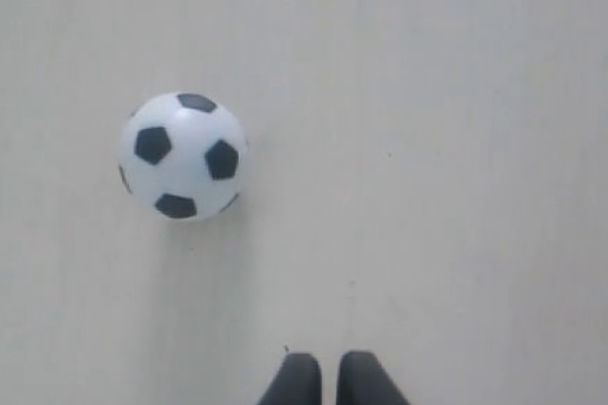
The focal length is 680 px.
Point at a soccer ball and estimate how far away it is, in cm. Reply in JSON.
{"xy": [181, 156], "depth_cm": 16.9}
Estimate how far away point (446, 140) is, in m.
0.185
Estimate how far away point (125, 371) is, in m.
0.211
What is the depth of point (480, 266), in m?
0.182
